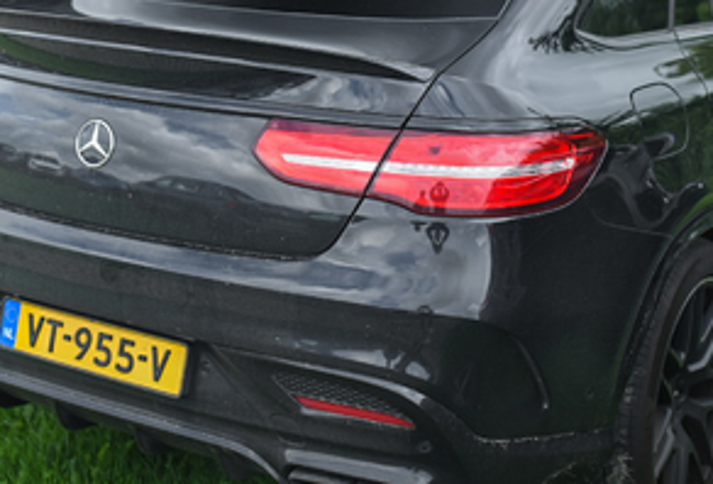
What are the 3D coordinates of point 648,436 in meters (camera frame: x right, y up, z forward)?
(0.64, -0.42, 2.82)

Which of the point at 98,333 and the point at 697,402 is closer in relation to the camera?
the point at 98,333

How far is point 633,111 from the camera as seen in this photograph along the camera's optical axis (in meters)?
2.70

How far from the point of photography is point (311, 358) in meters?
2.41

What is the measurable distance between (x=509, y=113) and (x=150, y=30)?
79 centimetres

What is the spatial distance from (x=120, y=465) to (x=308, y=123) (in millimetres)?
1370

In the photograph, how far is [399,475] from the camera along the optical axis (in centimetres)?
244

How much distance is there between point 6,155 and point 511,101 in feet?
3.60

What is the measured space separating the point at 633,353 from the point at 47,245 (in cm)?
126

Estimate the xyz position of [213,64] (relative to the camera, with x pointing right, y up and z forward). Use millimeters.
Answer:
(-285, 353, 2537)

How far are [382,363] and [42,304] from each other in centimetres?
79

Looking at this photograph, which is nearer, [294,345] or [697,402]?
[294,345]

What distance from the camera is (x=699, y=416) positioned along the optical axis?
123 inches

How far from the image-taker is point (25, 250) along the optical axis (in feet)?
8.84

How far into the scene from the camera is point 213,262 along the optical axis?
248cm

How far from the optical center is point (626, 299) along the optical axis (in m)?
2.67

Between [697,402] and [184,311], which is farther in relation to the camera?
[697,402]

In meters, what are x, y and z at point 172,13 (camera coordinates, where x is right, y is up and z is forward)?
(-0.40, 0.49, 2.75)

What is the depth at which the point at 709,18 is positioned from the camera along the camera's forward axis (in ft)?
10.7

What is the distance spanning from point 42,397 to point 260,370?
21.8 inches

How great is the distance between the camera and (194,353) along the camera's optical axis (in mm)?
2547
